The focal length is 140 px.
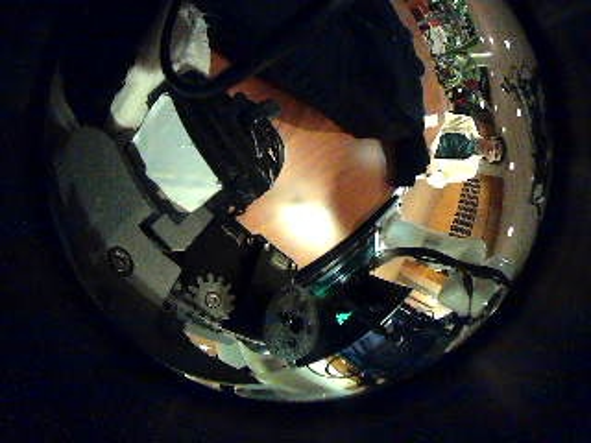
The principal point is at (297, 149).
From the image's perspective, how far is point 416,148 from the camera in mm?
201

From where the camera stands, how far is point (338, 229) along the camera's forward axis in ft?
0.554

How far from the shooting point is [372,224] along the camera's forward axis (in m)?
0.297

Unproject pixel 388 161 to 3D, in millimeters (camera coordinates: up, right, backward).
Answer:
(-20, 154, -210)

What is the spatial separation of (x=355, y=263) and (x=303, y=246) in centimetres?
27.1

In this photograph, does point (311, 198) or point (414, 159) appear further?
point (414, 159)

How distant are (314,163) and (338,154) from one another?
0.034m

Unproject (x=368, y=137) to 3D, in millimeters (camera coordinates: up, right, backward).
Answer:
(16, 96, -177)

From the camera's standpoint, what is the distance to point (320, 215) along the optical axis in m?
0.152

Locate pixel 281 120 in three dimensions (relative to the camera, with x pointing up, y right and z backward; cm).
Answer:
(2.6, -1.5, -12.5)

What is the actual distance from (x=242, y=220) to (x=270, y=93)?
118 millimetres

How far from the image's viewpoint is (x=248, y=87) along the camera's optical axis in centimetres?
11.0

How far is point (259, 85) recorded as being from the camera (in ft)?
0.373

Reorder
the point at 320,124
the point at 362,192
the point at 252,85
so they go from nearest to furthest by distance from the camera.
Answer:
1. the point at 252,85
2. the point at 320,124
3. the point at 362,192

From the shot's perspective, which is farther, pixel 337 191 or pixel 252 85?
pixel 337 191

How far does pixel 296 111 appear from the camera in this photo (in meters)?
0.131

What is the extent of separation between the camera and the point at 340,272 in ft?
0.866

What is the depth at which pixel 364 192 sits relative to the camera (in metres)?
0.185

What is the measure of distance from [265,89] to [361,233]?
1.170 feet

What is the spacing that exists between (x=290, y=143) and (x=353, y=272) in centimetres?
41.5

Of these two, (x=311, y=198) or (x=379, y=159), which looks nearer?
(x=311, y=198)

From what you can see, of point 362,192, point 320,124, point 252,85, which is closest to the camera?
point 252,85

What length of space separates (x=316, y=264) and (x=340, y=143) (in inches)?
10.79
